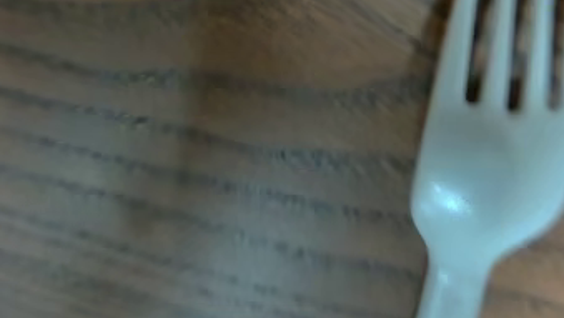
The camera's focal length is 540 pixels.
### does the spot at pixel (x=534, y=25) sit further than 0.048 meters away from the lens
yes

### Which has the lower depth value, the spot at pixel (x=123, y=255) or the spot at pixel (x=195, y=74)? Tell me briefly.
Closer: the spot at pixel (x=195, y=74)

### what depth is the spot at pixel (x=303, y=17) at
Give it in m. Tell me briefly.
0.085 meters.

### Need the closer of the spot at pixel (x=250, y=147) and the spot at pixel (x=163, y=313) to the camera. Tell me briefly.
That's the spot at pixel (x=250, y=147).

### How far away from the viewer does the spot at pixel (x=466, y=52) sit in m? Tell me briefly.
Looks like 0.080 meters.

